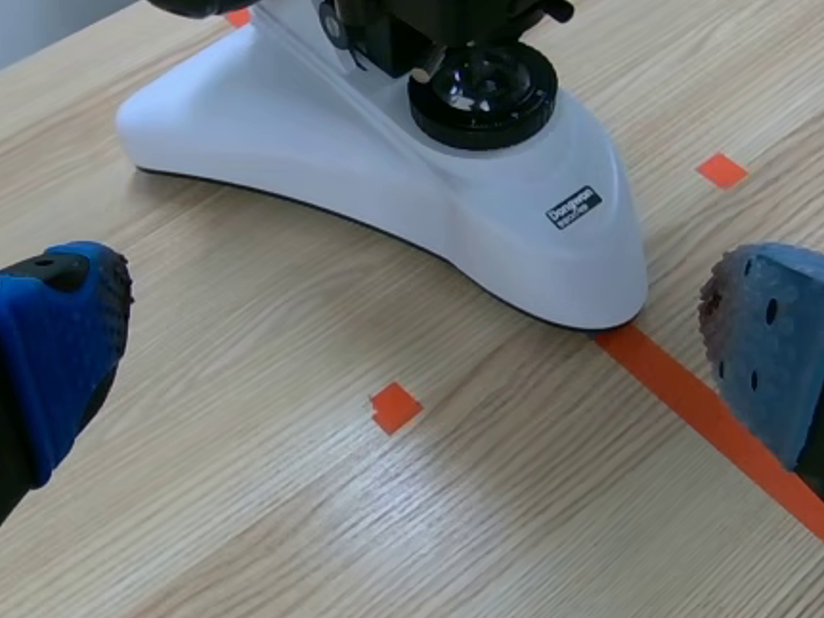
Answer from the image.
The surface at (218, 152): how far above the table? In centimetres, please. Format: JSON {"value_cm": 4.0}
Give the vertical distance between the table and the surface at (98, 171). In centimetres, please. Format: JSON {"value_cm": 0.0}
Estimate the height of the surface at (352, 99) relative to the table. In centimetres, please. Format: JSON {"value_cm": 7.0}
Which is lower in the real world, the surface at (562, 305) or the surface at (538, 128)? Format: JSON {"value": "surface at (562, 305)"}
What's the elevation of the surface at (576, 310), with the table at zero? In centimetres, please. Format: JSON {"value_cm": 2.4}
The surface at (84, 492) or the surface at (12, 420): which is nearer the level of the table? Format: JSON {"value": "surface at (84, 492)"}
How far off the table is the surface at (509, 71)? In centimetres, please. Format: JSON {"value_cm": 8.9}
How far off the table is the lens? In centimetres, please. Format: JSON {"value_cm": 30.3}
